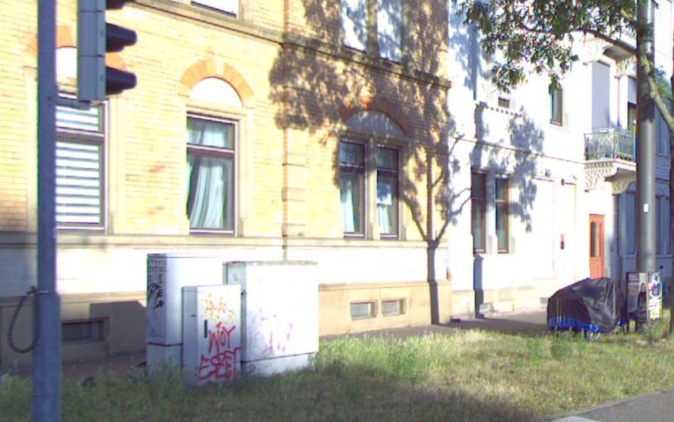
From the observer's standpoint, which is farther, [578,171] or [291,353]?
[578,171]

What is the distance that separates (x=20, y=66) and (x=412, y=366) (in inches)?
252

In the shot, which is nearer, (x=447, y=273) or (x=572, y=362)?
(x=572, y=362)

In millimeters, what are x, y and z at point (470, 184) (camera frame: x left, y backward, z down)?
(-3145, -18241, -608)

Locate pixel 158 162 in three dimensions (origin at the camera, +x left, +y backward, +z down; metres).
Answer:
(2.66, -12.37, -0.70)

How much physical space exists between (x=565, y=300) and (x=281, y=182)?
538 centimetres

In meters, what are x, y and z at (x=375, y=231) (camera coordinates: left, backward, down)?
(-0.78, -15.63, 0.40)

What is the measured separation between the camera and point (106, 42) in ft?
16.9

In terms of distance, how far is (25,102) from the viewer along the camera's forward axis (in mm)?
10999

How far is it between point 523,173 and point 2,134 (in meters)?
12.9

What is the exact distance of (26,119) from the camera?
10994mm

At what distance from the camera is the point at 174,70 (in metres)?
12.6

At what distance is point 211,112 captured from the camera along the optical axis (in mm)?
13275

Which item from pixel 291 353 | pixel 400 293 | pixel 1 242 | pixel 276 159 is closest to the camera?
pixel 291 353

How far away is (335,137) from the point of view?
14935mm

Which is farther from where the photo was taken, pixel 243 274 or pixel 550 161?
pixel 550 161

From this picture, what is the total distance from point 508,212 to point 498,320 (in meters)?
3.65

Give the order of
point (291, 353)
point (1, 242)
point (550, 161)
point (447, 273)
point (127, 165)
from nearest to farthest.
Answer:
point (291, 353) < point (1, 242) < point (127, 165) < point (447, 273) < point (550, 161)

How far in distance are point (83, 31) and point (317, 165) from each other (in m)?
9.51

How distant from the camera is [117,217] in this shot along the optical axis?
38.9ft

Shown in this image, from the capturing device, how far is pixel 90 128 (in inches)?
467

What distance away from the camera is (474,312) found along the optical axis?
1813cm

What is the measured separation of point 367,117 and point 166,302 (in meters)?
7.70
